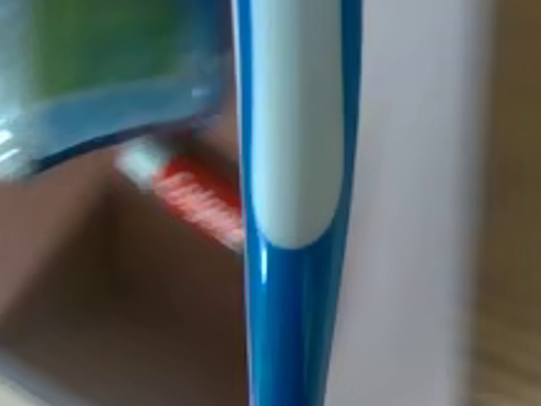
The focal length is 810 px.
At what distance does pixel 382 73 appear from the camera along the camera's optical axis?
0.715 ft

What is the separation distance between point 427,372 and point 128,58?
149 millimetres

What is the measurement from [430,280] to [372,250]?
4.1 centimetres

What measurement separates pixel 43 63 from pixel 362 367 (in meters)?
0.137

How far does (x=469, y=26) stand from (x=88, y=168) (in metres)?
0.202

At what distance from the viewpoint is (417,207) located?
0.247 meters

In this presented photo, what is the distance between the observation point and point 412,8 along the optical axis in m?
0.225

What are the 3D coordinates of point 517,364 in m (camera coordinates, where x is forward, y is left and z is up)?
(0.276, -0.084, -0.055)

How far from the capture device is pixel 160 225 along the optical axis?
0.379m

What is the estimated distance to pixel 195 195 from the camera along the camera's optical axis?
1.092 feet

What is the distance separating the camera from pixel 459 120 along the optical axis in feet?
0.847

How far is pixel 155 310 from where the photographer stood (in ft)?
1.290

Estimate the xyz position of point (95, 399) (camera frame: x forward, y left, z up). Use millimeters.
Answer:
(319, 69, -78)

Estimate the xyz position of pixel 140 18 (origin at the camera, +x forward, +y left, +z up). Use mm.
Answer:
(279, 45, 64)

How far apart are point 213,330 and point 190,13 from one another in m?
0.148

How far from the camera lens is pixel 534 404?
276 millimetres

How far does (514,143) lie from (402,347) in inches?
2.91

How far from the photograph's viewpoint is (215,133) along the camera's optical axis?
1.114 ft
